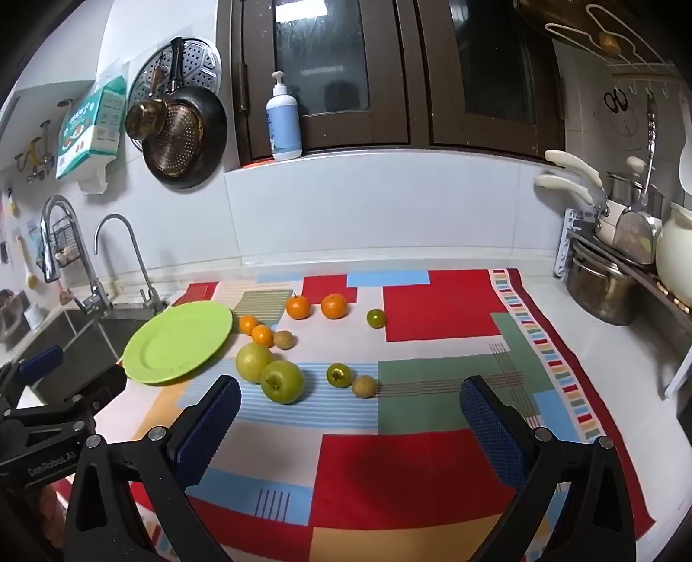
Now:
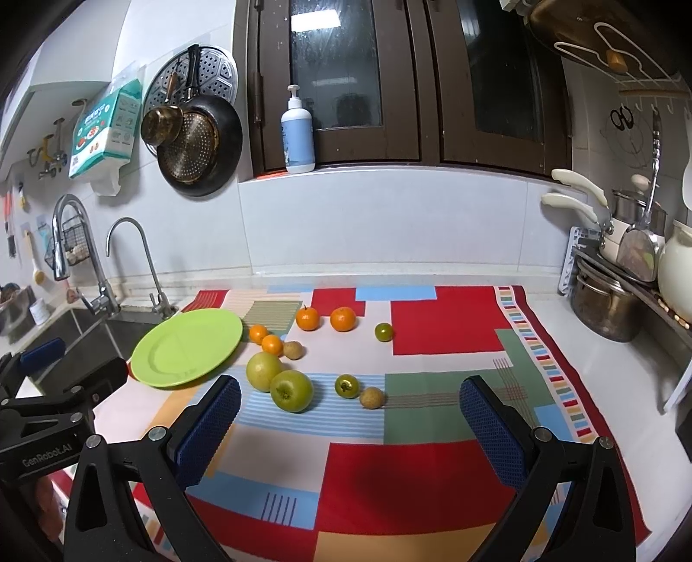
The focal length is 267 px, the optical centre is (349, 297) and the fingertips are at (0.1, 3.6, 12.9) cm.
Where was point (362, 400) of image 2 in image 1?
[355, 389]
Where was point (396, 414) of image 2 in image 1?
[390, 403]
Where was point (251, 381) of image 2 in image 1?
[241, 374]
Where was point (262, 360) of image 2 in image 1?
[251, 351]
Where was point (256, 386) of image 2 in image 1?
[246, 378]
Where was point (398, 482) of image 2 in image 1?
[393, 473]
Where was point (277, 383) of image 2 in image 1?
[267, 375]
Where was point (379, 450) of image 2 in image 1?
[373, 440]
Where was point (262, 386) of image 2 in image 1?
[252, 378]
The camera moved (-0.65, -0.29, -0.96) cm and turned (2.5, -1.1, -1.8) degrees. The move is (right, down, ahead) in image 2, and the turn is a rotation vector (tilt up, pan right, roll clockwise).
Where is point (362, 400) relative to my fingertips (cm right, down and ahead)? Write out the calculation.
Same point in image 1: (355, 389)
Lens distortion: small
Without the rotation = (355, 389) rotated by (-2.5, 1.1, 1.8) degrees = (357, 403)
Shift in x = 357 − 362 = -5 px, too small to triangulate
Estimated depth ≈ 28.3 cm
Right of the camera ≈ 1.4 cm
Down from the camera ≈ 11.5 cm
Offset = (right, down, depth) − fingertips = (1.4, 11.5, 28.3) − (0.1, 3.6, 12.9) = (1.3, 7.9, 15.4) cm
Would the fingertips close on that exact spot? no
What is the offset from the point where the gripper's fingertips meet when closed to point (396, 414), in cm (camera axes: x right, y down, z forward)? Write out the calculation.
Same point in image 1: (390, 403)
Lens distortion: small
Without the rotation = (390, 403) rotated by (-2.5, 1.1, 1.8) degrees = (392, 418)
Shift in x = 392 − 396 = -4 px, too small to triangulate
Estimated depth ≈ 28.0 cm
Right of the camera ≈ 5.3 cm
Down from the camera ≈ 13.3 cm
Offset = (right, down, depth) − fingertips = (5.3, 13.3, 28.0) − (0.1, 3.6, 12.9) = (5.2, 9.7, 15.1) cm
Would the fingertips close on that exact spot? no
